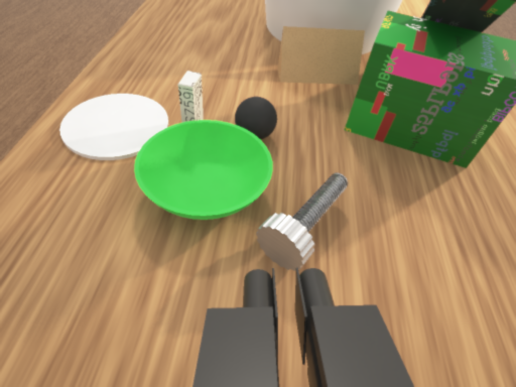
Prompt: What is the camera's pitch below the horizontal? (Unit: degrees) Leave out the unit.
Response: 49

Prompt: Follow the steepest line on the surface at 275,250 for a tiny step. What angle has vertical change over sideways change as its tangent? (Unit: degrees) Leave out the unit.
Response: 90

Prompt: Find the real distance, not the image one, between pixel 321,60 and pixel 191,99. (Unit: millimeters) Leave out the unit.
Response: 186

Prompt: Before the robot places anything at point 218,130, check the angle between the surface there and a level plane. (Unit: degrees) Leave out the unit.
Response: 65

